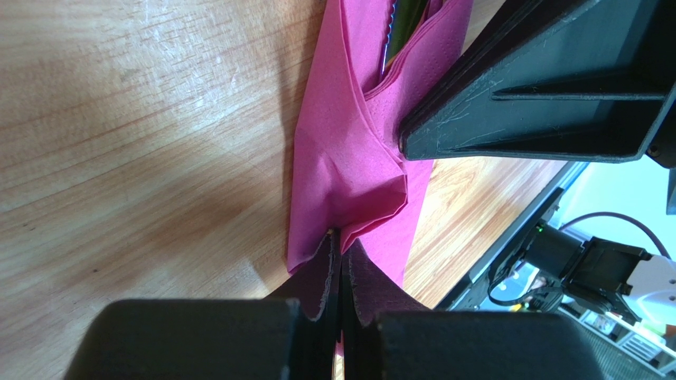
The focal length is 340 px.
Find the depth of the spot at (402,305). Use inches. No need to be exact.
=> 3 in.
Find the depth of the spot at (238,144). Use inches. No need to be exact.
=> 4 in.
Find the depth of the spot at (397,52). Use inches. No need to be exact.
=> 5 in.
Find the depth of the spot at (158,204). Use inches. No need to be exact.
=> 4 in.
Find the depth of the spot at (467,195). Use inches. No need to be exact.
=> 10 in.
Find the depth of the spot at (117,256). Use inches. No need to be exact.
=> 4 in.
